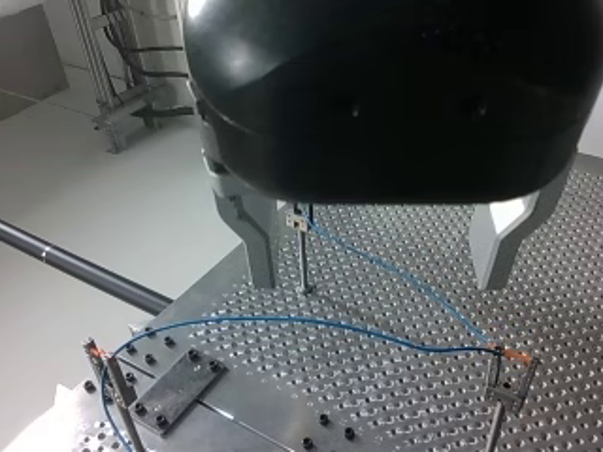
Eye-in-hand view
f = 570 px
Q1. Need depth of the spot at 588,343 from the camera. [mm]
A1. About 636 millimeters.

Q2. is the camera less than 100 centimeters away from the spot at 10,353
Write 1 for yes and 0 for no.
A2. 0

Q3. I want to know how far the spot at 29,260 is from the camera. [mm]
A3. About 1978 millimeters.

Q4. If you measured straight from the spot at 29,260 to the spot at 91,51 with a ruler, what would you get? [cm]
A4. About 80.2 centimeters.

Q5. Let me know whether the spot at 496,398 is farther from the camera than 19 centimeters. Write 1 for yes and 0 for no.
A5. 1

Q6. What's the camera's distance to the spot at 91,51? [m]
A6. About 2.193 meters.

